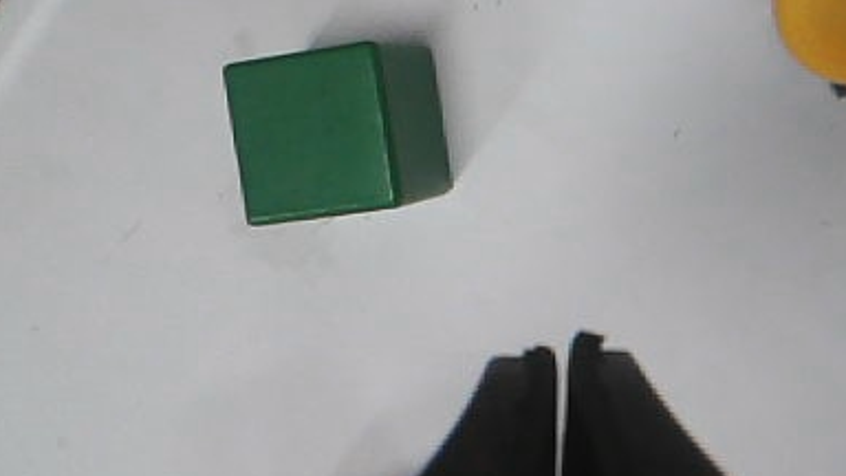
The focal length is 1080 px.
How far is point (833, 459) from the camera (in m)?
0.333
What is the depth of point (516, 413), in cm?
9.6
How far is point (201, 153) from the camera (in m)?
0.373
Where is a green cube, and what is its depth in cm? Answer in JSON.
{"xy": [338, 126], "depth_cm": 30.7}
